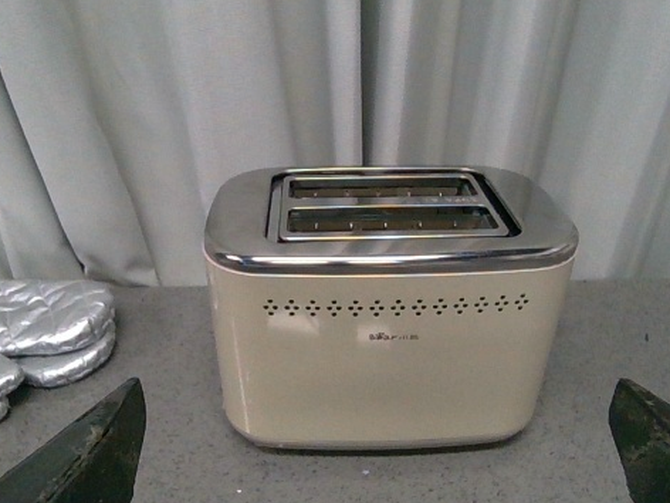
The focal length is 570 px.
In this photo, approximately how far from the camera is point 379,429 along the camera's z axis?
41.2cm

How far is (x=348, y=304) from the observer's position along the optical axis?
35.2 centimetres

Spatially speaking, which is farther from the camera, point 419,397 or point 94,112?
point 94,112

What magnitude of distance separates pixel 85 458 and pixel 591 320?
60.1 cm

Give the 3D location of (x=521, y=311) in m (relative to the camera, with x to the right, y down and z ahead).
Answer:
(0.121, 0.039, 0.367)

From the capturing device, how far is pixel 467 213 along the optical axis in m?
0.404

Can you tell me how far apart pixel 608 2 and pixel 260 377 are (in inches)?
18.68

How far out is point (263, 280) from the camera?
34.6cm

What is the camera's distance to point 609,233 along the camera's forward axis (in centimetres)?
63.8

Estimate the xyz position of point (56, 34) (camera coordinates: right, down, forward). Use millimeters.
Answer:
(-247, -192, 495)

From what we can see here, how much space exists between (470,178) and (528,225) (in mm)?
84

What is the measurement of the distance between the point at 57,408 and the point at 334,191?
0.300m

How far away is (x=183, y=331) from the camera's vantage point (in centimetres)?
56.6

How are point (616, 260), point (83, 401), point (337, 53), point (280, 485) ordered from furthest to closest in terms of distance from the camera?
point (616, 260) > point (337, 53) > point (83, 401) > point (280, 485)

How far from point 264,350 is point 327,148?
0.276 metres

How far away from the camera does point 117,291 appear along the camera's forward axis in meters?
0.625

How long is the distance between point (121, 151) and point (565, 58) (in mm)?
470

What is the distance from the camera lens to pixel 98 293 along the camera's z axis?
536 millimetres

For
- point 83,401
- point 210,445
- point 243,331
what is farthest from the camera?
point 83,401

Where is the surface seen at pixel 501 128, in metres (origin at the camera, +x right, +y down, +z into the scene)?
(0.166, -0.123, 0.571)

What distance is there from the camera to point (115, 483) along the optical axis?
3.35 inches

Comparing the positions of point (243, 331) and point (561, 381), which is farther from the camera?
point (561, 381)

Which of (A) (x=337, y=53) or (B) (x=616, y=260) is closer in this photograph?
(A) (x=337, y=53)
